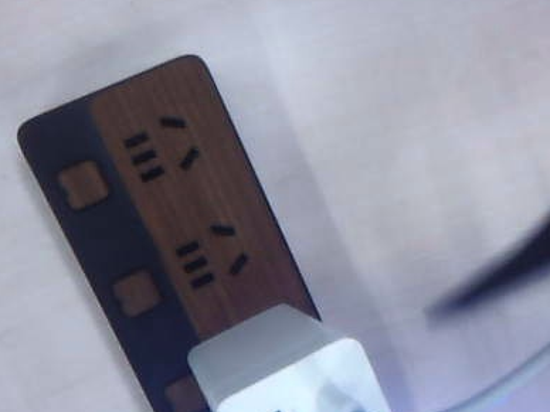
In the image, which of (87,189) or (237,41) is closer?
(87,189)

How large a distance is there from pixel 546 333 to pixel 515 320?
0.017 metres

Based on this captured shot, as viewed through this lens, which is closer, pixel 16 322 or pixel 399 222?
pixel 16 322

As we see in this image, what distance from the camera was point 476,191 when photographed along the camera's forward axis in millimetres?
291

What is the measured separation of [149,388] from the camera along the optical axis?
8.88 inches

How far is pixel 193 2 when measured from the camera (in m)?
0.261

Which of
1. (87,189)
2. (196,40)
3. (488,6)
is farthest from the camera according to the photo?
(488,6)

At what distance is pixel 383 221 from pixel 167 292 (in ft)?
0.340

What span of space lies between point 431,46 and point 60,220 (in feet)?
0.565

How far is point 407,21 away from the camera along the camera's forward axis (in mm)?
283

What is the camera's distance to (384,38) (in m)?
0.281

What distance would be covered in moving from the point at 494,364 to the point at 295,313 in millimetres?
125

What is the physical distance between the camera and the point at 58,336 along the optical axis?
24.8 centimetres

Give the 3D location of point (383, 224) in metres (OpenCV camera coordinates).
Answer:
(0.047, 0.008, 0.281)

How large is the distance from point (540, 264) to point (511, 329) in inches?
4.98

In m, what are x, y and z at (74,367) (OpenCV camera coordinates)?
(-0.079, 0.064, 0.249)

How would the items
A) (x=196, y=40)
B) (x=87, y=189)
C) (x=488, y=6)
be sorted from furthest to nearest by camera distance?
(x=488, y=6)
(x=196, y=40)
(x=87, y=189)

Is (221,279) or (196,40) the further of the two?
(196,40)

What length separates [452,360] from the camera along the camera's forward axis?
289 mm

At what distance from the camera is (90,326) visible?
251 millimetres

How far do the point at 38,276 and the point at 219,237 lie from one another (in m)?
0.075

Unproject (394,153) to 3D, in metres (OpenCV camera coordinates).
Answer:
(0.052, -0.022, 0.282)

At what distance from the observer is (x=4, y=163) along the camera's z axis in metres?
0.244
